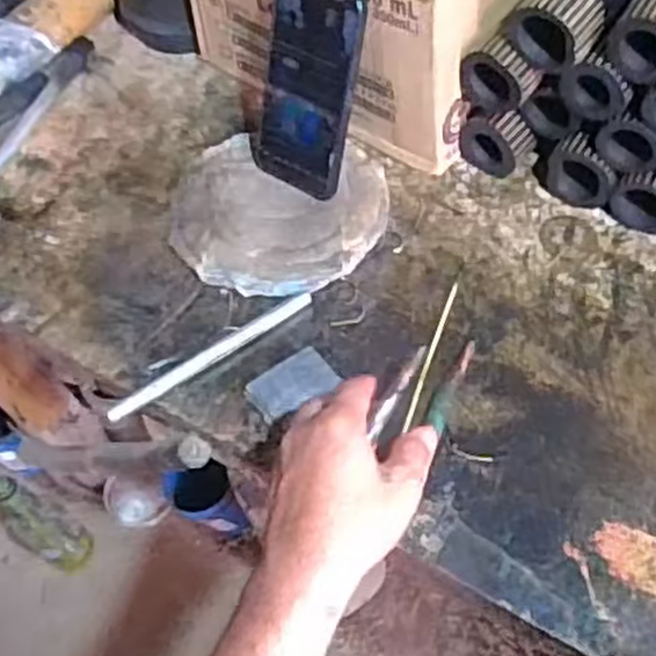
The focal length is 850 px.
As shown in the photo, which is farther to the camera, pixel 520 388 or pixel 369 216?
pixel 369 216

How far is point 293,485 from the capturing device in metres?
0.454

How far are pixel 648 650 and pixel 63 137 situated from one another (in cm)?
59.5

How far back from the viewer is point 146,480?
1134mm

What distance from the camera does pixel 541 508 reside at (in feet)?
1.767

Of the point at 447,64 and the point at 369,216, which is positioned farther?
the point at 369,216

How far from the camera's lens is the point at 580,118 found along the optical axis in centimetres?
63.1

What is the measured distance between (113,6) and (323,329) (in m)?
0.403

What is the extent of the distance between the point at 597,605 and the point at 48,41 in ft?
2.081

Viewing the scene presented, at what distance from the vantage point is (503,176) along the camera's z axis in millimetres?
682

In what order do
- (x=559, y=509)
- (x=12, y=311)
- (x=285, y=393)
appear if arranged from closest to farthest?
(x=559, y=509) < (x=285, y=393) < (x=12, y=311)

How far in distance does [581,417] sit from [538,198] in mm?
198

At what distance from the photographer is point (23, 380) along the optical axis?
0.920 m

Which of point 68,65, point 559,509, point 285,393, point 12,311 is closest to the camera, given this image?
point 559,509

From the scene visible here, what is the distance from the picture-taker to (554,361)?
59.5 cm

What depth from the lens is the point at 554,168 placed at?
0.659 m

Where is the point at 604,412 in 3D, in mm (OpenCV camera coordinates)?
(190, 57, 570)

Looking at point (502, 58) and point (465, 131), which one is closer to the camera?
point (502, 58)

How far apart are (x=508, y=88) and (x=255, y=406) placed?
0.291 meters

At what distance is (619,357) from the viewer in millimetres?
593

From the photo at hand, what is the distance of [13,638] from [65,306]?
1.919ft

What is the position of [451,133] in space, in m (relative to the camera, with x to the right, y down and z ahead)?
(0.101, -0.157, 0.674)

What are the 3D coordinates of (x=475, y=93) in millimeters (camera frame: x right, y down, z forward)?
(112, -177, 626)
